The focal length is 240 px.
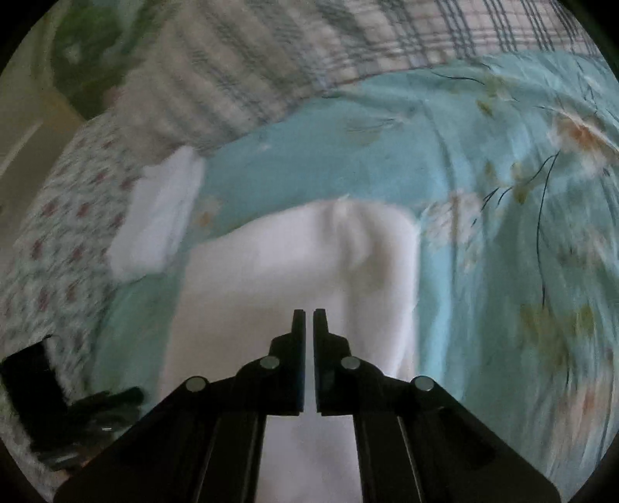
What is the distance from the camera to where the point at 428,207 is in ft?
0.655

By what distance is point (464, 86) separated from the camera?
0.188 meters

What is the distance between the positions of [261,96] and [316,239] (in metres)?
0.346

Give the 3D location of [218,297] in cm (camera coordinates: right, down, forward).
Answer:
(-7.8, 3.6, 19.8)

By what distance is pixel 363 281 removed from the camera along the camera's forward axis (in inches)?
5.98

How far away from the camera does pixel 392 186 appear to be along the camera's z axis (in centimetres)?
22.5

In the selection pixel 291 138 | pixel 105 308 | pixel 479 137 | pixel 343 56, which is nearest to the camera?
pixel 479 137

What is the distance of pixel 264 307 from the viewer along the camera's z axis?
0.582ft

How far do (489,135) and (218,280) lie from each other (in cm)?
31.5

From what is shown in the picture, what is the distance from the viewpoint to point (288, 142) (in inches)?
14.08

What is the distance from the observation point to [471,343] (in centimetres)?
13.1

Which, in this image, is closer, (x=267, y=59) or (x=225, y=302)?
(x=225, y=302)

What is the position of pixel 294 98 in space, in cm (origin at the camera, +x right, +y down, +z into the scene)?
(-2.1, -27.7, 35.2)

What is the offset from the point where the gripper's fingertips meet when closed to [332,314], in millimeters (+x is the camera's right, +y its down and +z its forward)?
(16, 2, 24)

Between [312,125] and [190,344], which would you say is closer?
[190,344]

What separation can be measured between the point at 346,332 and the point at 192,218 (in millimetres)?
451

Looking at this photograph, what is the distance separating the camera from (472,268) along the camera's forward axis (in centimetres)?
15.8

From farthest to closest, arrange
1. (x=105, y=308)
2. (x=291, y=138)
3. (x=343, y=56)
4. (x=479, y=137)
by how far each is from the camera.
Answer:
1. (x=105, y=308)
2. (x=291, y=138)
3. (x=343, y=56)
4. (x=479, y=137)

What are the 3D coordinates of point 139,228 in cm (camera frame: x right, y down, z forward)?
(-42.2, -7.1, 48.7)

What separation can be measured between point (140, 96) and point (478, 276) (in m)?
0.724

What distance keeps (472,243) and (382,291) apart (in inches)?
4.04

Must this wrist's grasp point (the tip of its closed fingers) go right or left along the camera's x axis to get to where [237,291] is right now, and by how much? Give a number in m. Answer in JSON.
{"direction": "left", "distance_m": 0.059}

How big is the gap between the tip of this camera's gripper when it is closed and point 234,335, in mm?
81

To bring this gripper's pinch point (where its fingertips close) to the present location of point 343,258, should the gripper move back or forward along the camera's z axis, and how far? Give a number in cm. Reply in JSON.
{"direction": "forward", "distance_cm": 3.8}

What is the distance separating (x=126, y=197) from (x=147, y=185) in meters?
0.084

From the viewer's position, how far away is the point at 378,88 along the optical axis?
0.264m
